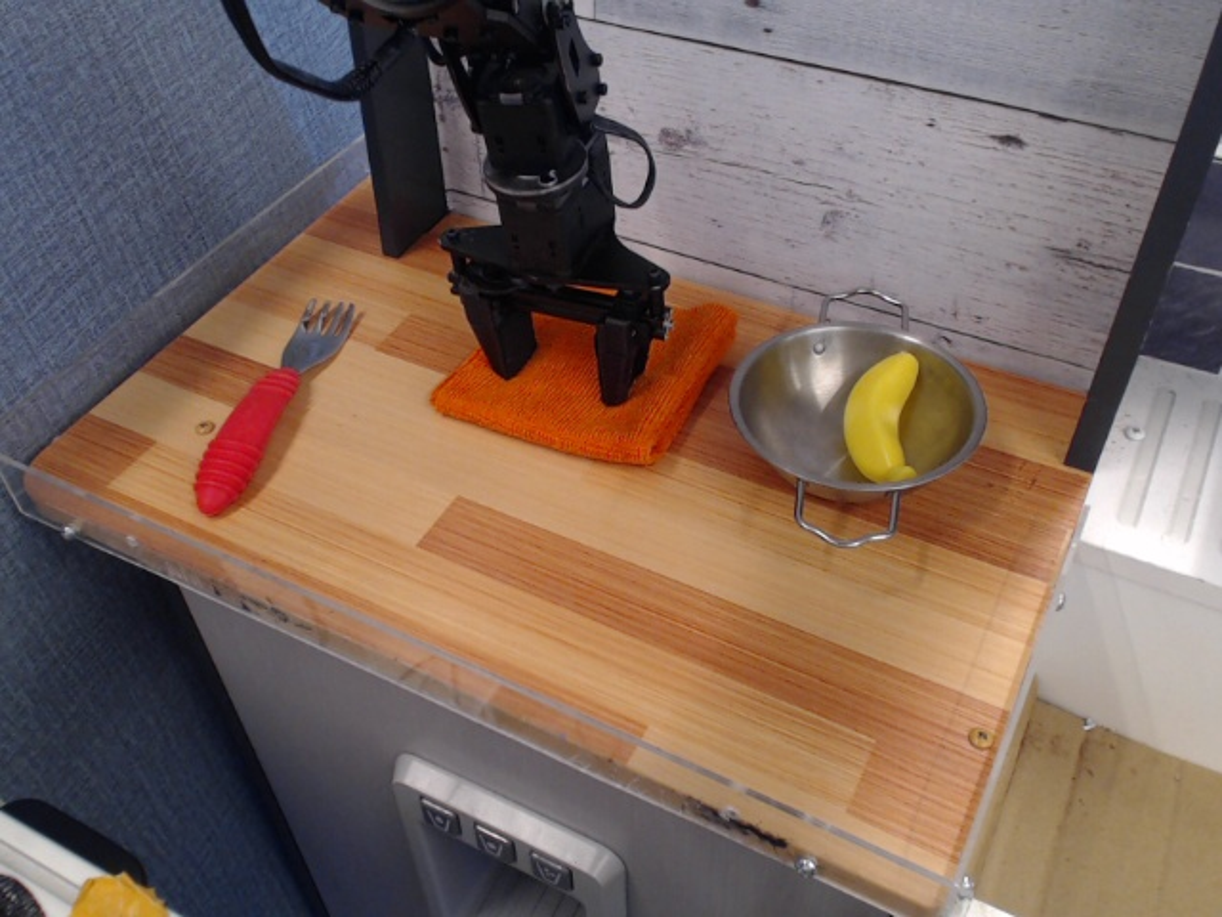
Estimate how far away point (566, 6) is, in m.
0.392
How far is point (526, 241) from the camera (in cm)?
45.8
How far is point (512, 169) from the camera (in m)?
0.434
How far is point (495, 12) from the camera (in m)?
0.352
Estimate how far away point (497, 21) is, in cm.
35.9
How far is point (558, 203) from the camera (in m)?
0.440
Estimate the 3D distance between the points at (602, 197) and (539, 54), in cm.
6.6
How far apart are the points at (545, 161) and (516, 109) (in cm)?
2.2
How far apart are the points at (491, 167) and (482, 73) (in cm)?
3.4
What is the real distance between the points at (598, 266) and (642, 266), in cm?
1.8
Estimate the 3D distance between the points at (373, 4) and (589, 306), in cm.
16.2
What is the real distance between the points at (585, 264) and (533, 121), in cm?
6.8
